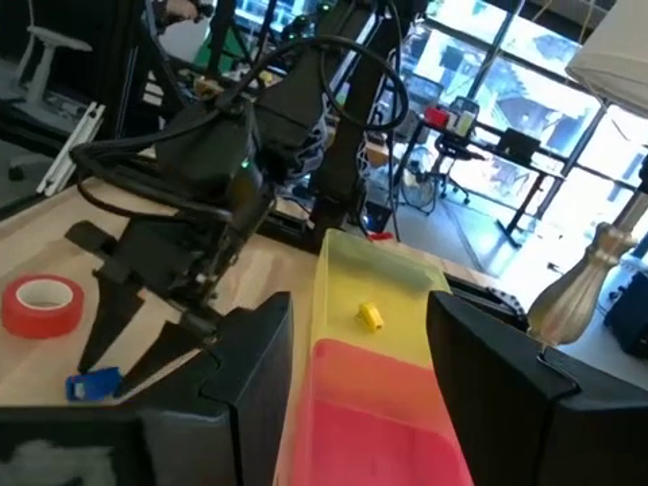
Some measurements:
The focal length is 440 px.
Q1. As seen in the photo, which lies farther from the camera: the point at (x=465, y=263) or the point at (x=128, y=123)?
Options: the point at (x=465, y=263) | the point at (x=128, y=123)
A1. the point at (x=465, y=263)

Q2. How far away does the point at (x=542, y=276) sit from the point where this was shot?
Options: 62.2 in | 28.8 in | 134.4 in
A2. 134.4 in

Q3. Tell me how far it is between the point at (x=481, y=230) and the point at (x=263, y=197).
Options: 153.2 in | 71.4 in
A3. 153.2 in

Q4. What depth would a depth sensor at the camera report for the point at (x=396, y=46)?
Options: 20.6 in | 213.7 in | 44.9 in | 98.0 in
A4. 20.6 in

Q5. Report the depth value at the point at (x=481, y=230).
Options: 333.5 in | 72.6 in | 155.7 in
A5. 155.7 in

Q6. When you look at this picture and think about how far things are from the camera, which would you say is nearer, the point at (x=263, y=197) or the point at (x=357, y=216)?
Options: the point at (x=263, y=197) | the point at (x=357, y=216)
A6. the point at (x=263, y=197)

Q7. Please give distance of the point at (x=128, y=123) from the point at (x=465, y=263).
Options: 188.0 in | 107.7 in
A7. 107.7 in

